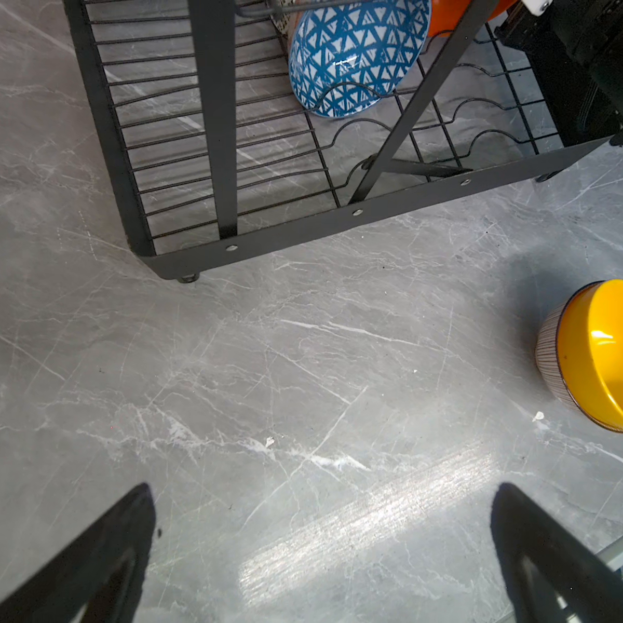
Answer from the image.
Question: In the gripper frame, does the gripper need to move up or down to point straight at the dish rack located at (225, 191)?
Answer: The gripper should go up.

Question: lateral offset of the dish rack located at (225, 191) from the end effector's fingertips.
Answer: Maybe 5.2 cm left.

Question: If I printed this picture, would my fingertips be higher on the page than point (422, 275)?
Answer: No.

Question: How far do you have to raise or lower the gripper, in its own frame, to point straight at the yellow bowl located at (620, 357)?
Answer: It's 8.9 cm down in the gripper's frame.

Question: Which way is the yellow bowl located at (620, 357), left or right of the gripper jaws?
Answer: Should be right.

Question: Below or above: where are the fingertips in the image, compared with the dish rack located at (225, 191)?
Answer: In the image, the fingertips are below the dish rack located at (225, 191).

